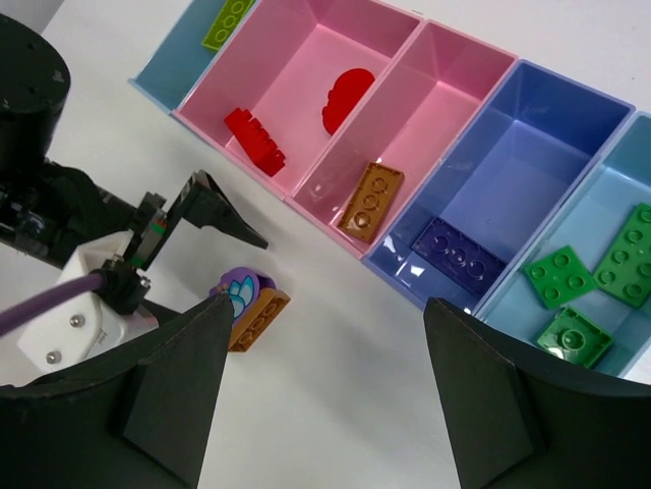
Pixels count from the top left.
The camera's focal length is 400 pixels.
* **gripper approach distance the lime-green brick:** 342mm
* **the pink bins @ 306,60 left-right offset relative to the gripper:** left by 20mm
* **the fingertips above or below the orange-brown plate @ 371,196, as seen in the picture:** below
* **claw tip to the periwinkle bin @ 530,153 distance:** 238mm
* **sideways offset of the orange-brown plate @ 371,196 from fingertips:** right by 37mm
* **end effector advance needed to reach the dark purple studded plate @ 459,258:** 108mm
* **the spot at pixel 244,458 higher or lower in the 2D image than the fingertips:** lower
